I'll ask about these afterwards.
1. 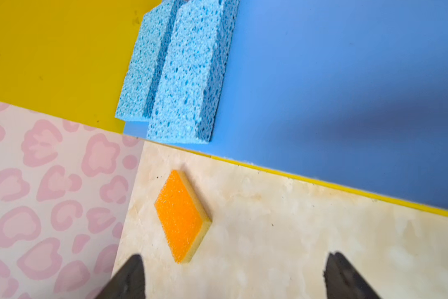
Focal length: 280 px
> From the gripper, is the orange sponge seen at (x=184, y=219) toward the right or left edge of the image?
Left.
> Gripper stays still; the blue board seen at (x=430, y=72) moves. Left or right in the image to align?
Left.
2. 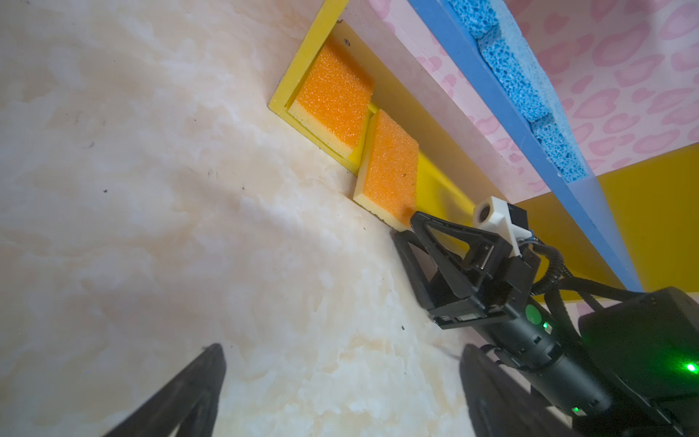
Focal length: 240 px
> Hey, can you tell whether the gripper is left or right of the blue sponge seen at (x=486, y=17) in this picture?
Left.
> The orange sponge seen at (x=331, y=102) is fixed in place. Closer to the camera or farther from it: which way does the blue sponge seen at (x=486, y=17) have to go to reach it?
Farther.
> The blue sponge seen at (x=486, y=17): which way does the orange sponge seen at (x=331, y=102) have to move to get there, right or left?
Right.
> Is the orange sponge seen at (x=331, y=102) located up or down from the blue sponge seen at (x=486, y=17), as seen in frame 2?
Down.
